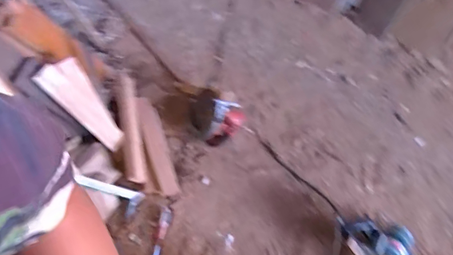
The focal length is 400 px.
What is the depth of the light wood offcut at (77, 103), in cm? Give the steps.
Opposite edges: (44, 64), (123, 136)
Actual span: about 37.1 cm
Apparent span = sqrt((123 - 44)^2 + (136 - 64)^2) = 107 px
Depth = focal length * actual span / apparent span = 400 * 37.1 / 107 = 138.7 cm
